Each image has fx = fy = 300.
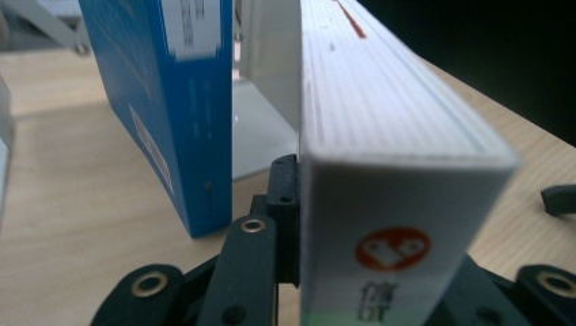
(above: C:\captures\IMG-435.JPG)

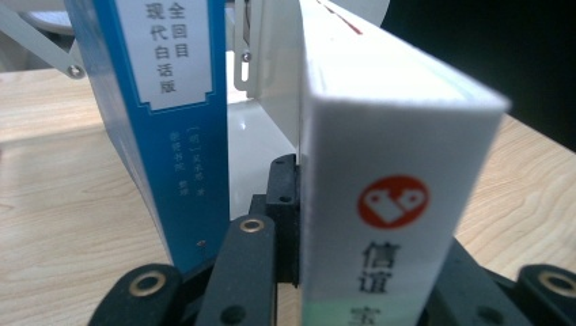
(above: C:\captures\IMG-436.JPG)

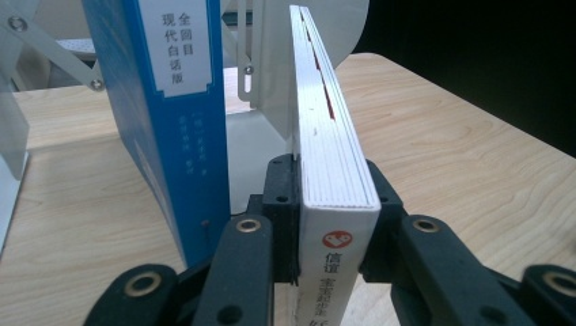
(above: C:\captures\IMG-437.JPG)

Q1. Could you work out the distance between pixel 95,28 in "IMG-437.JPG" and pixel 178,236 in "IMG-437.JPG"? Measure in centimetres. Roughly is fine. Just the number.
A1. 13

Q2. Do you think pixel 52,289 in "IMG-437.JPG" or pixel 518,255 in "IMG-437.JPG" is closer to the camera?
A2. pixel 52,289 in "IMG-437.JPG"

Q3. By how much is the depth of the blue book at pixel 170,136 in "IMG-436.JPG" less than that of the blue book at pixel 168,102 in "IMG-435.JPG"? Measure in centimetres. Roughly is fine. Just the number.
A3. 3

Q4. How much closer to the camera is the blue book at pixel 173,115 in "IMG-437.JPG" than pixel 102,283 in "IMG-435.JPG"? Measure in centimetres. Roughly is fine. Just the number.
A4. 5

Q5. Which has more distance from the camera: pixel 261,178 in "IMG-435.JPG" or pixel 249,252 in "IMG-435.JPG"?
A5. pixel 261,178 in "IMG-435.JPG"

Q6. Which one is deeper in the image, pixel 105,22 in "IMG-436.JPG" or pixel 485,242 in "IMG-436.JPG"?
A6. pixel 485,242 in "IMG-436.JPG"

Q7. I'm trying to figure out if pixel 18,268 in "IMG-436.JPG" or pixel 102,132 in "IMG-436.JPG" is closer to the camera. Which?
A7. pixel 18,268 in "IMG-436.JPG"

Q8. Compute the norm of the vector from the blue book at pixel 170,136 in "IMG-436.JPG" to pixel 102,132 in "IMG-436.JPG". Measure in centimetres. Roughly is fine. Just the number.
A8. 20

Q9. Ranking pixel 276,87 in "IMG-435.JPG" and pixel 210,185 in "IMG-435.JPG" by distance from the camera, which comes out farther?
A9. pixel 276,87 in "IMG-435.JPG"

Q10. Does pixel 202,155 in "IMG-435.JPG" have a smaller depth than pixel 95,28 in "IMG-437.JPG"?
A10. Yes.

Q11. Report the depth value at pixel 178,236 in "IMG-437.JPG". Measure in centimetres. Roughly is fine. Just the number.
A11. 15

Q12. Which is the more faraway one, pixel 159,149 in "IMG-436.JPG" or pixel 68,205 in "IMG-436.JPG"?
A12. pixel 68,205 in "IMG-436.JPG"

